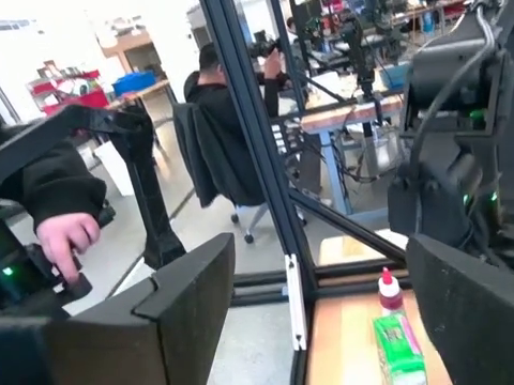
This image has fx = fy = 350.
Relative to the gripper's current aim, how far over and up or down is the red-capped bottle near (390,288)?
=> right: 0.131 meters, then down: 0.253 meters
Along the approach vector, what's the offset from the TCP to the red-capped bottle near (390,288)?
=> 0.324 meters
